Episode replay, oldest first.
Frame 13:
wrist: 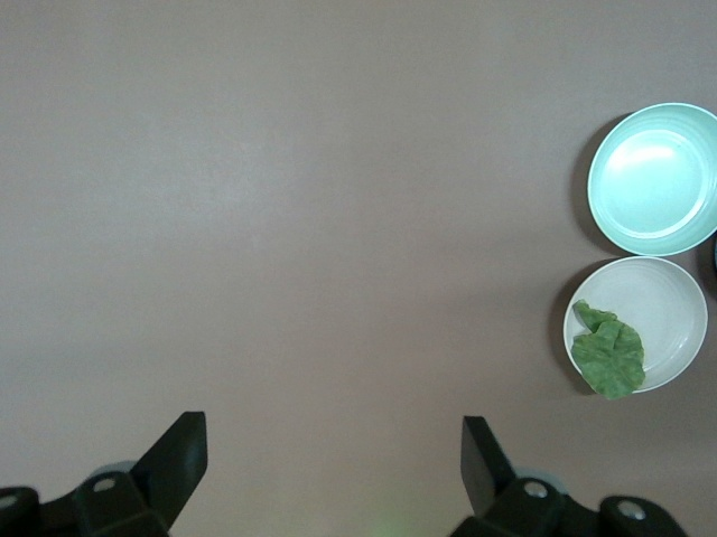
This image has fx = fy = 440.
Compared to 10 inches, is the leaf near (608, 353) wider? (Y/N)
N
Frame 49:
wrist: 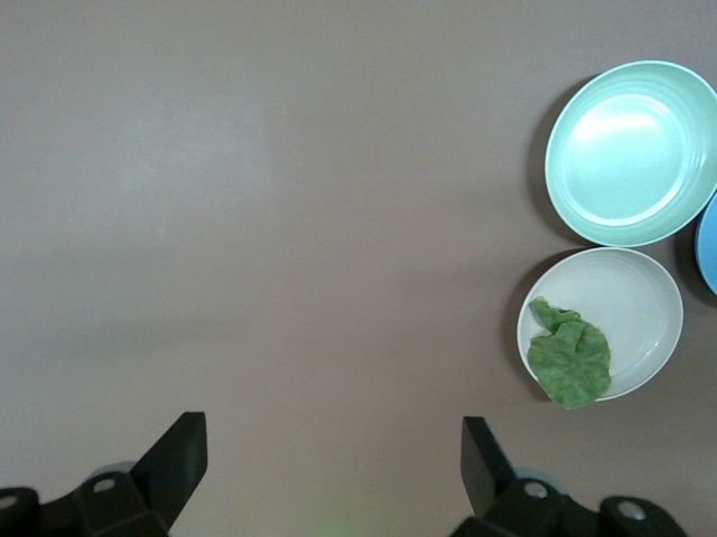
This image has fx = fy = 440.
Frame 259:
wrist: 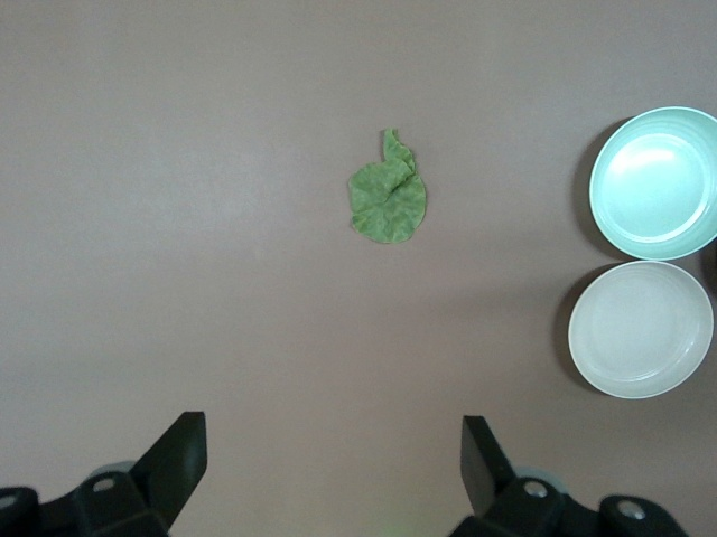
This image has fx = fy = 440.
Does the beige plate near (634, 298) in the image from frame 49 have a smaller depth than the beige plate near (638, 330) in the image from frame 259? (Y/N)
Y
